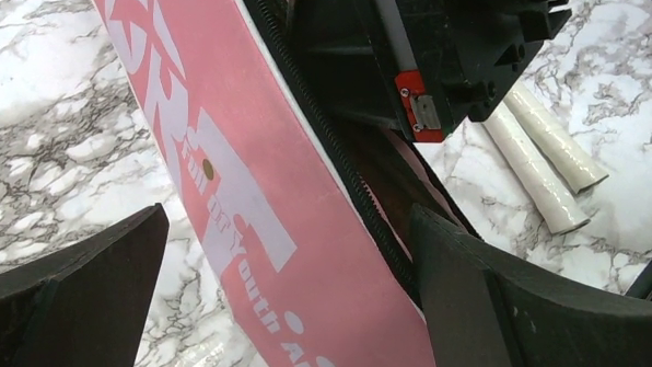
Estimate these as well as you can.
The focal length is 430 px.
Which way, and how far, should the hand shift sideways to be centered on the white tube located at column 554, row 199 in inches?
Approximately 8.4 in right.
How far do the fingertips need to slide left or right to match up with the pink bag located at column 262, row 164 in inches?
Estimate: 0.4 in left.
